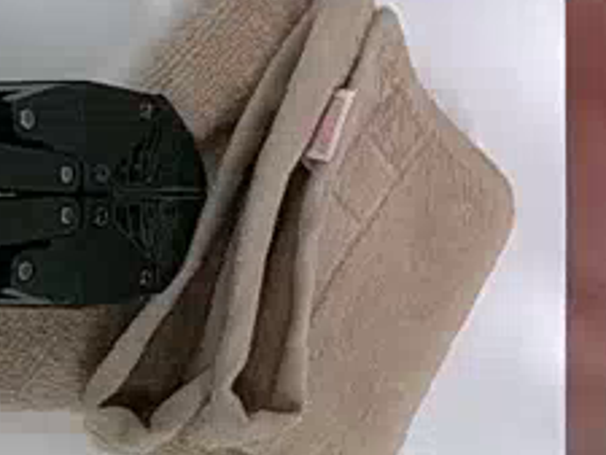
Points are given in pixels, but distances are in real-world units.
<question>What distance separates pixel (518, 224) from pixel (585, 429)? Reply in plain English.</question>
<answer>It comes to 3.55 metres.</answer>
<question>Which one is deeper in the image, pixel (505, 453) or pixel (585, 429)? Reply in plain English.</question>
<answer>Pixel (585, 429) is the more distant one.</answer>
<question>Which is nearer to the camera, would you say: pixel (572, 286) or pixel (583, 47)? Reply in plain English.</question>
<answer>That would be pixel (583, 47).</answer>
